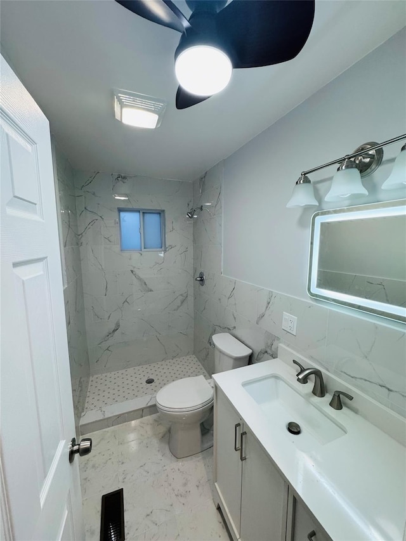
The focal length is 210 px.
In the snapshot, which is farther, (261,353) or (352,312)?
(261,353)

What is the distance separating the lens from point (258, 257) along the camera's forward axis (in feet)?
5.23

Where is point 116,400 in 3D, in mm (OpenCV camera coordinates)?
(-883, 1326, 2117)

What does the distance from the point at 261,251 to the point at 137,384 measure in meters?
2.06

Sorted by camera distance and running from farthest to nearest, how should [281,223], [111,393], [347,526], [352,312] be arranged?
[111,393]
[281,223]
[352,312]
[347,526]

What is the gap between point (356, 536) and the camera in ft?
1.77

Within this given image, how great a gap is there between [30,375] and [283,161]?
5.17 ft

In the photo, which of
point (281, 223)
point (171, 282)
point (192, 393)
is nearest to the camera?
point (281, 223)

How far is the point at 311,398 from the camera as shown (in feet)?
3.45

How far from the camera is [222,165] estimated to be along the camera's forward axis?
2.01 meters

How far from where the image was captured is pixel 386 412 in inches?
33.4

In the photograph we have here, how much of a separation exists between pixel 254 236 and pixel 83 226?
1872 millimetres

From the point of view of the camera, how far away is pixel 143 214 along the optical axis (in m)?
2.64

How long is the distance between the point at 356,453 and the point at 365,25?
1.58 metres

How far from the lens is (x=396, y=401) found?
0.82 meters

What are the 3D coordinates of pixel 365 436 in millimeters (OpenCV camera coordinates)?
(656, 670, 837)

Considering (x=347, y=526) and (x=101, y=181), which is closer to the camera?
(x=347, y=526)

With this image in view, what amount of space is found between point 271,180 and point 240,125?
0.42 metres

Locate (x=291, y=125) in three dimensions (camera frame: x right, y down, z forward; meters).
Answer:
(0.54, -0.88, 1.26)

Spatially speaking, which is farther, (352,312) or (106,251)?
(106,251)

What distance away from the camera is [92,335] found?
2.48m

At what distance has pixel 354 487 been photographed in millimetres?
657

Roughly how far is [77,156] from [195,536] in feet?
9.45
